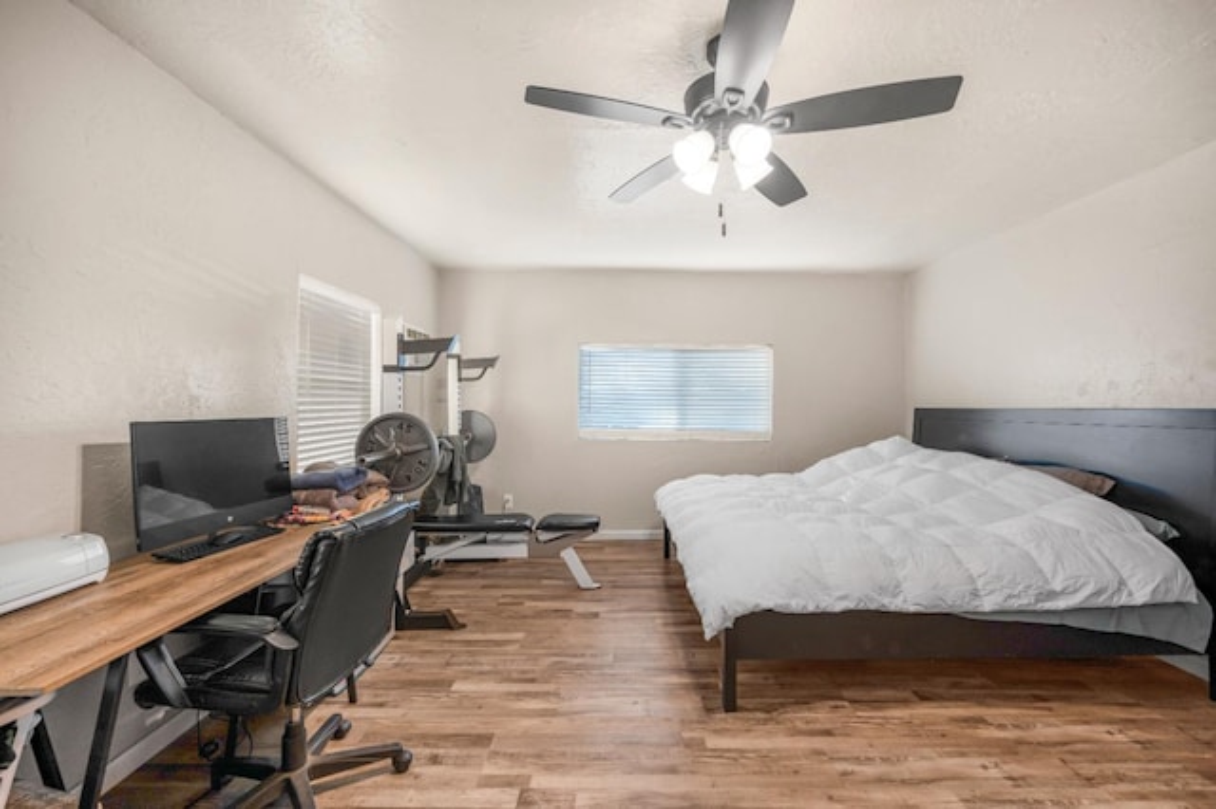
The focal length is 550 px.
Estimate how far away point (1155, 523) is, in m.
2.402
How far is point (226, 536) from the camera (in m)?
2.007
